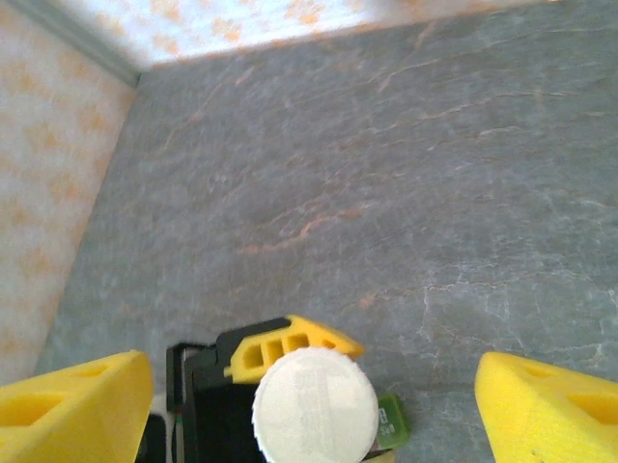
### the camera and the counter near (386, 174) less than 21 cm apart? Yes or no?
No.

### How much is the distance from the point at (19, 423) to the counter near (386, 174) (centimeters)?
Approx. 38.9 cm.

### I need to know which is nearer the camera, the point at (26, 164) or the point at (19, 423).
The point at (19, 423).

